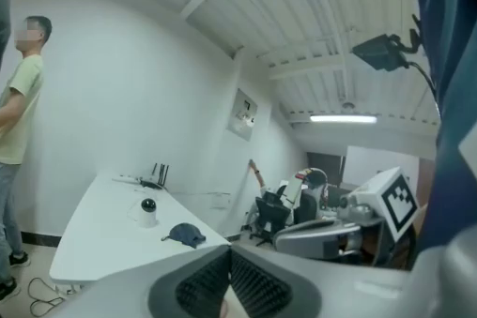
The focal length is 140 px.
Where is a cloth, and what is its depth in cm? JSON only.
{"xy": [185, 234], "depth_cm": 47.4}
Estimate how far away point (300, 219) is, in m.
0.940
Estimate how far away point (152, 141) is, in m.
1.297
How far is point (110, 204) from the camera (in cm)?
58.7
